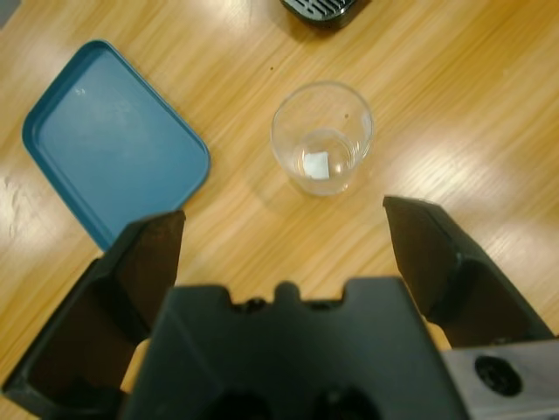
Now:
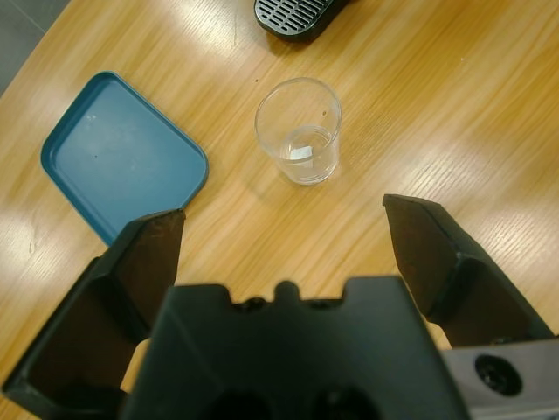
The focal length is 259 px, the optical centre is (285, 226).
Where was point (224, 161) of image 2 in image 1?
[228, 158]
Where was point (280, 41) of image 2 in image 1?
[303, 24]
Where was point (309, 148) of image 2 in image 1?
[325, 154]
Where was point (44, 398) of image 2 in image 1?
on the gripper
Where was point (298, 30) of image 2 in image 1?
[326, 15]
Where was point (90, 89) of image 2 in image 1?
[80, 59]
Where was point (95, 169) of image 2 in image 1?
[83, 151]
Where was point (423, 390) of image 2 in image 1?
on the gripper
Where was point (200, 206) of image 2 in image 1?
[199, 206]
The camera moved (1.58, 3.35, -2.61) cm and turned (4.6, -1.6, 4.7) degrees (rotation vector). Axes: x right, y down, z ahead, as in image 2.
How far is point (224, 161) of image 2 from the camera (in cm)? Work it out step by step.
Match in image 1: (228, 158)
Lens distortion: small
Corrected for the turn = (228, 158) rotated by (-4.6, 1.6, -4.7) degrees = (232, 185)
Disparity in y = 185 - 161 = 24 px
Pixels from centre = 185 - 226 = -41 px
Depth = (focal length * move down - pixels from centre * move ahead) / disparity = (259 * 3.35 - (-41) * (-2.61)) / 24 = (867.65 - 107.01) / 24 = 760.64 / 24 = 31.7 cm
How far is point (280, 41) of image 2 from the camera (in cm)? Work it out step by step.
Match in image 1: (303, 24)
Lens distortion: small
Corrected for the turn = (303, 24) rotated by (-4.6, 1.6, -4.7) degrees = (294, 54)
Disparity in x = 294 - 280 = 14 px
Pixels from centre = 294 - 285 = 9 px
Depth = (focal length * move right - pixels from centre * move ahead) / disparity = (259 * 1.58 - 9 * (-2.61)) / 14 = (409.22 - (-23.49)) / 14 = 432.71 / 14 = 30.9 cm
